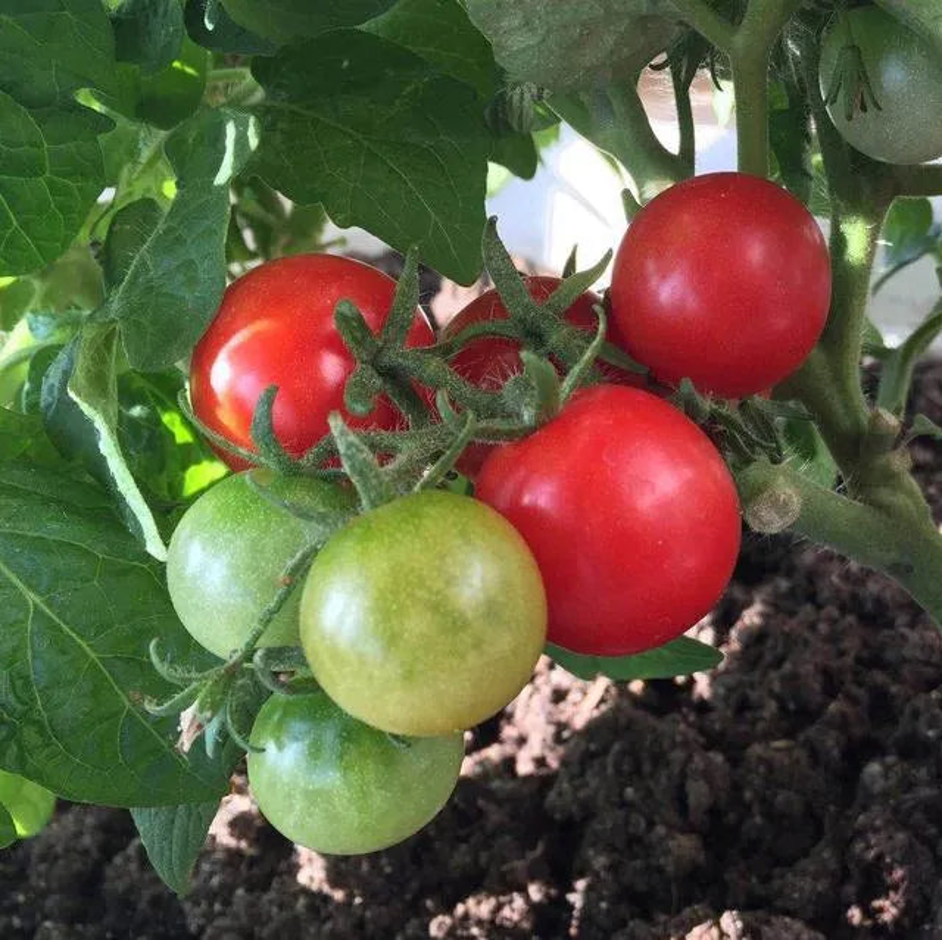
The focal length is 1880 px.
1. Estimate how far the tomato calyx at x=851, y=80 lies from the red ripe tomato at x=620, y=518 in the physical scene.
95 mm or so.
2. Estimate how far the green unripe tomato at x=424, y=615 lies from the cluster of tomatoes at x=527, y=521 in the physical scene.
31 mm or so.
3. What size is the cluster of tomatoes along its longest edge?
Approximately 106 mm.
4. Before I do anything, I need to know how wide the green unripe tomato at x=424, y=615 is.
Around 30 mm across.
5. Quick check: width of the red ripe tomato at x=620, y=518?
35 mm wide.
